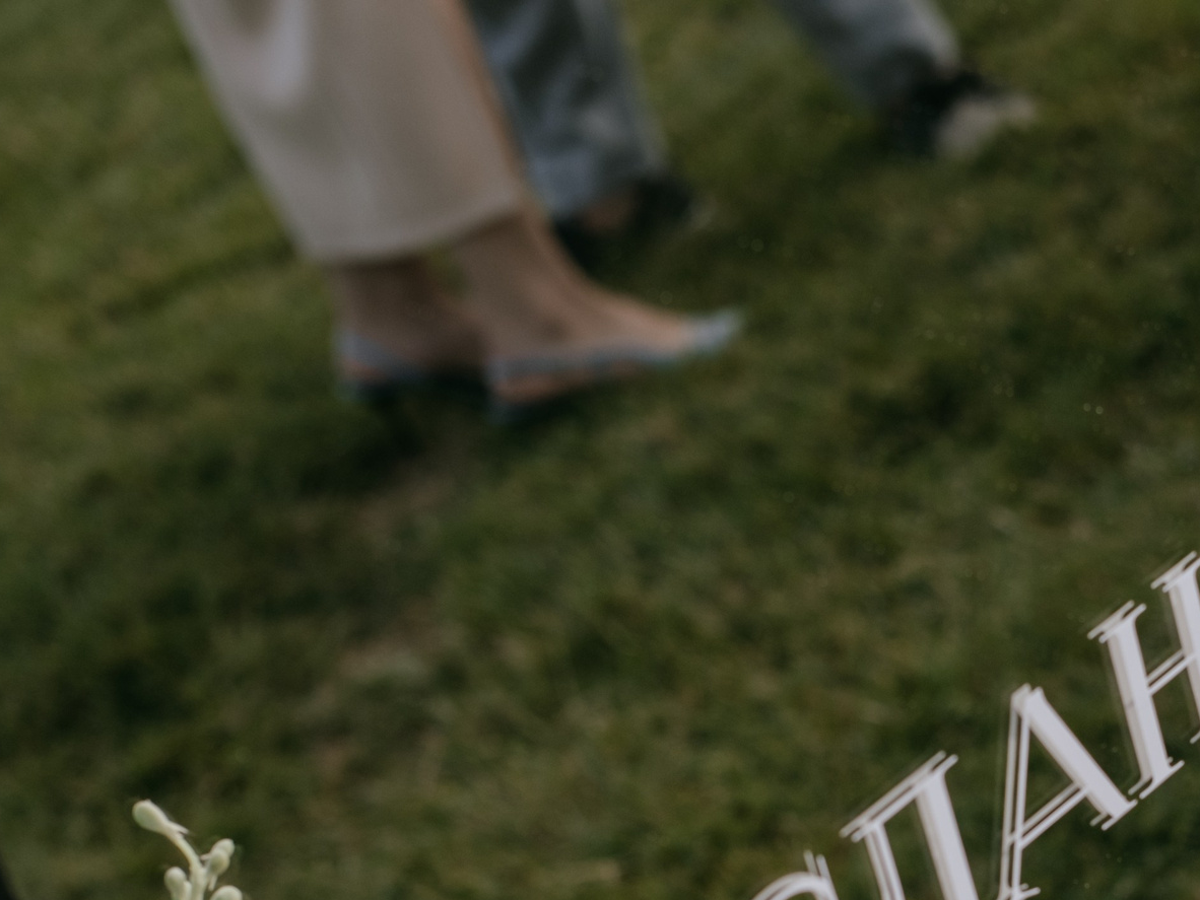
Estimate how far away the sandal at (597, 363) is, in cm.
351.5
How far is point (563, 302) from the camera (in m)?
3.45
